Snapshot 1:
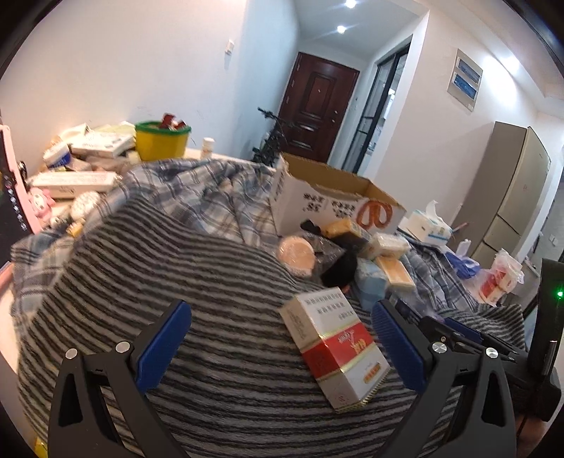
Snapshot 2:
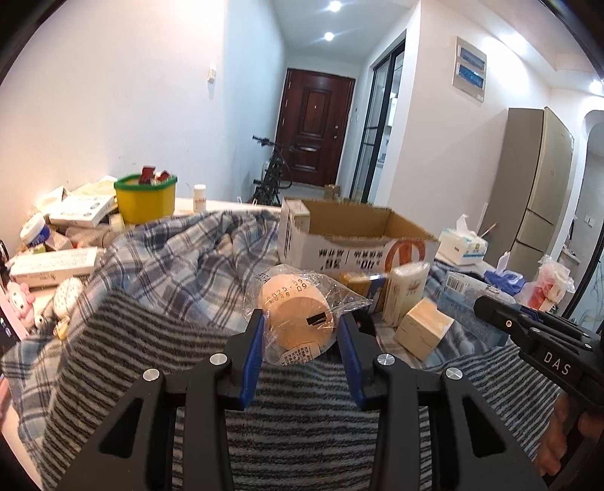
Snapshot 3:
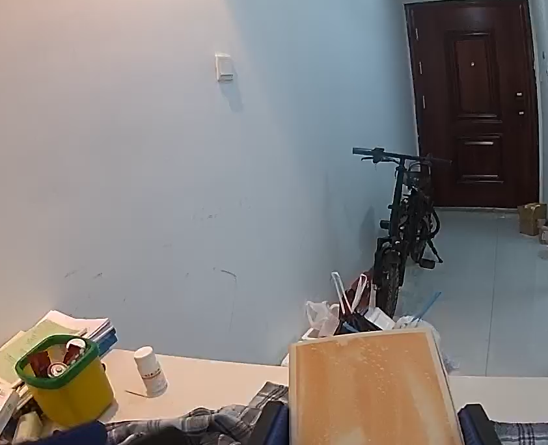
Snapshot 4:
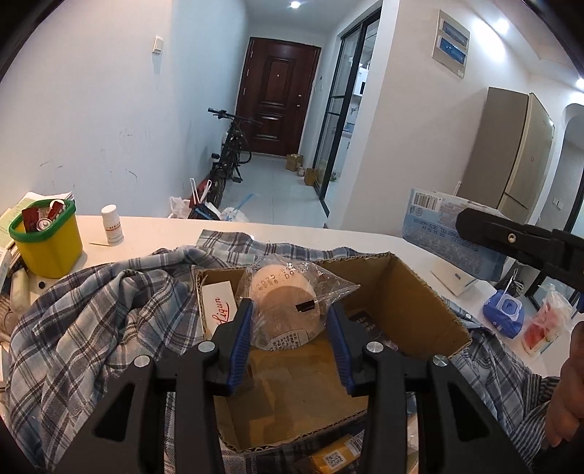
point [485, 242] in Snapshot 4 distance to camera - 90mm
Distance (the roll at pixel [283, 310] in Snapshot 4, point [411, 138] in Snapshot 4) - 1566mm
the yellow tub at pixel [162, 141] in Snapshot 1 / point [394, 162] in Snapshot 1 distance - 1586mm
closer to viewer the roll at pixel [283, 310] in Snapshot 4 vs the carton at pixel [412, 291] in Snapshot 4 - the roll
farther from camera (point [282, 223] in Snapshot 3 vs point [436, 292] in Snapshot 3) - point [436, 292] in Snapshot 3
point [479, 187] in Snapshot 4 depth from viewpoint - 1220mm
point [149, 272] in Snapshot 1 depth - 153mm
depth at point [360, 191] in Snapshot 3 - 2395mm
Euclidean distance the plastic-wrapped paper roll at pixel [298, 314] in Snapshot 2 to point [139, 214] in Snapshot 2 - 437mm
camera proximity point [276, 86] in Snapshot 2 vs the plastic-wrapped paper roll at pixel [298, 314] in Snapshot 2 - the plastic-wrapped paper roll at pixel [298, 314] in Snapshot 2
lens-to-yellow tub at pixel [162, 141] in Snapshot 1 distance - 403mm
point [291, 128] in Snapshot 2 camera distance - 3689mm
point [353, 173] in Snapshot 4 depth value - 1445mm
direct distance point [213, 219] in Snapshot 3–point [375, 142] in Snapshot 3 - 1720mm
